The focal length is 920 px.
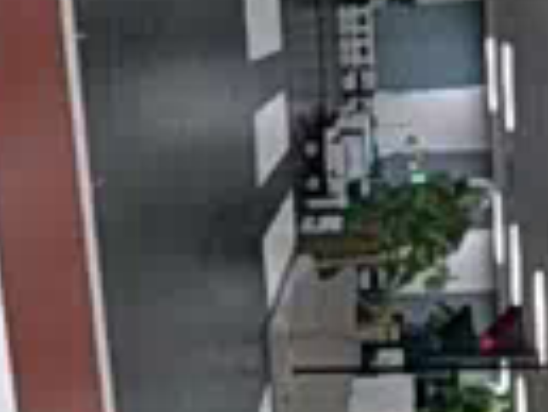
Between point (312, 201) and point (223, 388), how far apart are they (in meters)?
4.527

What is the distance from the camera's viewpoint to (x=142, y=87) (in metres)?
3.910

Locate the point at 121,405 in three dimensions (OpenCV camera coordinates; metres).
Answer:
(-0.556, 0.724, 3.445)

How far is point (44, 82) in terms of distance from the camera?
2.812 metres

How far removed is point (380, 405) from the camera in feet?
39.525

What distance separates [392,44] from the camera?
35.233 feet

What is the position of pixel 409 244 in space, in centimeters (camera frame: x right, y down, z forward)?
(138.0, 37.3, 935.4)

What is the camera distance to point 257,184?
6.889 meters

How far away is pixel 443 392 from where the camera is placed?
12.024 metres

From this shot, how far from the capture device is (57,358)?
9.358 feet

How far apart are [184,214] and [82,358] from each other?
161.4cm

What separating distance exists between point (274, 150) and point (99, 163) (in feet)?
15.566

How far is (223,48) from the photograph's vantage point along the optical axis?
5832 mm

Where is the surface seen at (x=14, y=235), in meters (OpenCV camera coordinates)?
(-0.712, 0.078, 2.567)

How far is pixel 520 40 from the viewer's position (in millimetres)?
9447
